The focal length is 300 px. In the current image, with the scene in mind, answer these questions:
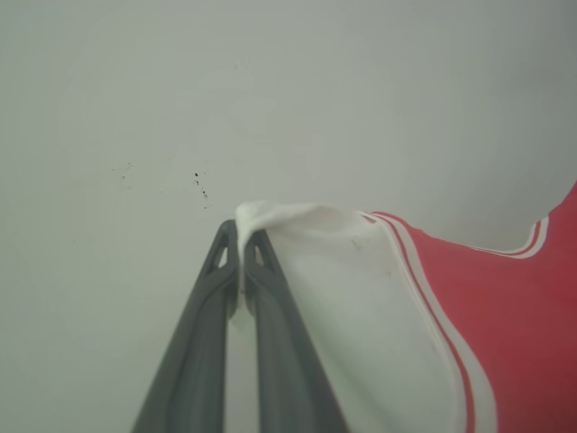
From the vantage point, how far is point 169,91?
42.1 cm

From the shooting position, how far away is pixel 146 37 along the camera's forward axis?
403mm

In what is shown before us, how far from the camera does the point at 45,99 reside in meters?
0.361

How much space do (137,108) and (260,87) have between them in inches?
7.80

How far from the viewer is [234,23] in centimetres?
44.9

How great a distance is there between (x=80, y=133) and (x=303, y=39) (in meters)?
0.390

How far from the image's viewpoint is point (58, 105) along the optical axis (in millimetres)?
368

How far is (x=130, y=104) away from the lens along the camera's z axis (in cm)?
40.3

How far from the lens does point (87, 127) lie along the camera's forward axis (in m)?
0.384

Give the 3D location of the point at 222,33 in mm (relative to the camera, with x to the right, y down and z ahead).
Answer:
(-104, -292, 444)

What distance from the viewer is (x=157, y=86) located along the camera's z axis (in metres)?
0.415

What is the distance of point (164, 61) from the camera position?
41.6 cm

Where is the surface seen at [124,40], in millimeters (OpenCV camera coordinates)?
(-241, -260, 392)

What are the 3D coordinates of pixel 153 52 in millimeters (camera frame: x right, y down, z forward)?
(-202, -248, 409)
